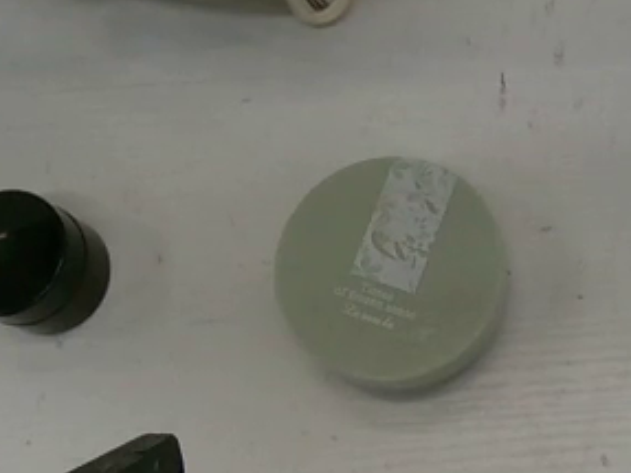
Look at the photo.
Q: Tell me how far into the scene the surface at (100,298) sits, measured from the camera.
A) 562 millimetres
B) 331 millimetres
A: B)
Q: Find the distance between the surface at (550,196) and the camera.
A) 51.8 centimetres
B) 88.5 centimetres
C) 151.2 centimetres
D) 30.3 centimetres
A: D)
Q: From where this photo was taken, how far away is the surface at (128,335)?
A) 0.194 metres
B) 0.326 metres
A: B)
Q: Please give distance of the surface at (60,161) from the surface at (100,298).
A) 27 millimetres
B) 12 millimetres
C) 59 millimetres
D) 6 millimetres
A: C)
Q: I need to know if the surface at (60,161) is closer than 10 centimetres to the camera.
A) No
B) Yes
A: A)
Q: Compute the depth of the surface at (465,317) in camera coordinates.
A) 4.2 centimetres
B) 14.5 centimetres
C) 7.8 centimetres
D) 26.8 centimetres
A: D)
